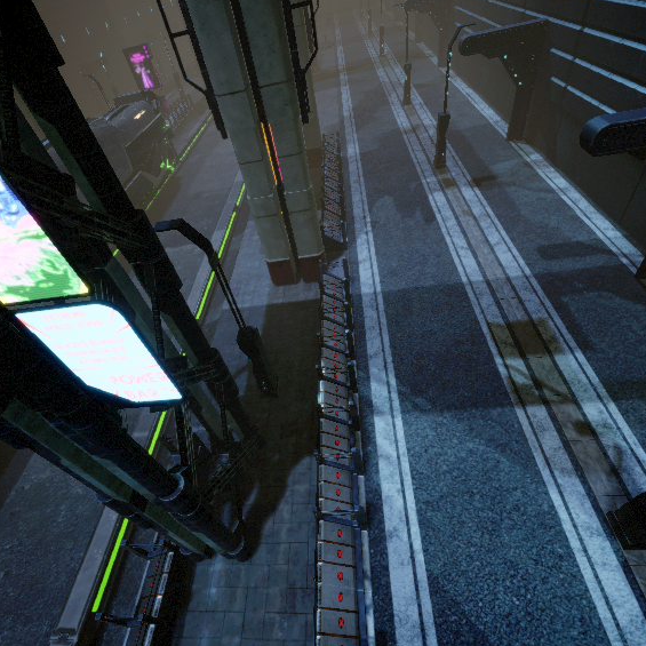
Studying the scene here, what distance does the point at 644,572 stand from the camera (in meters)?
6.73

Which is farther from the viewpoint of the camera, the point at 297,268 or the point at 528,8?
the point at 528,8

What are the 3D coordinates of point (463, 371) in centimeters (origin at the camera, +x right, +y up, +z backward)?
(393, -138, -1044)

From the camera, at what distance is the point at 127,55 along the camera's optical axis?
32.6 metres

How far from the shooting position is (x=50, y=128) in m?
4.14

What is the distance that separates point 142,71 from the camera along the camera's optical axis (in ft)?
110

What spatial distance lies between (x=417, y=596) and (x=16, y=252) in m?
8.24

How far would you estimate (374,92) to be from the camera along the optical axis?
3158cm

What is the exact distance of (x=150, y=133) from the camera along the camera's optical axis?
2343 cm

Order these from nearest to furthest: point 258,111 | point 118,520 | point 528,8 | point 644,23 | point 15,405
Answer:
point 15,405 < point 118,520 < point 258,111 < point 644,23 < point 528,8

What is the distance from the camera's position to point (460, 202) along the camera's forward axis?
16855 millimetres

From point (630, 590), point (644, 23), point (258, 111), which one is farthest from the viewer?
point (644, 23)

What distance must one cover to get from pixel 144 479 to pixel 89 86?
5598 cm

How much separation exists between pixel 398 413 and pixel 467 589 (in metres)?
3.98

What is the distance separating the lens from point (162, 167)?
25.3 meters

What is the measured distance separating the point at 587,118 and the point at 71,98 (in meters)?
17.8

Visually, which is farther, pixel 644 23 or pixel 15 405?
pixel 644 23

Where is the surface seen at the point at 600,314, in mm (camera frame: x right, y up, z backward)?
(8129, 203, -11169)

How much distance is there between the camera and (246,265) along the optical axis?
1596cm

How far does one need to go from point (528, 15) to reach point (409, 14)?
3806 centimetres

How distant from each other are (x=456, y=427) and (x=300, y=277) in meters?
8.27

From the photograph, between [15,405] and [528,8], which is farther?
[528,8]

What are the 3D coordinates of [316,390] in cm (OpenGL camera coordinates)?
(-22, -200, -1067)
